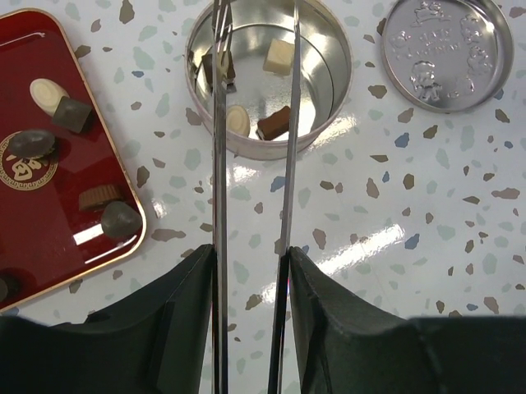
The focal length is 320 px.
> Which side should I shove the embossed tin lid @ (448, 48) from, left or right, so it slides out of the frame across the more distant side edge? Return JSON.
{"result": "right"}
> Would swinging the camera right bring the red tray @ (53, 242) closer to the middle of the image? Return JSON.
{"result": "no"}
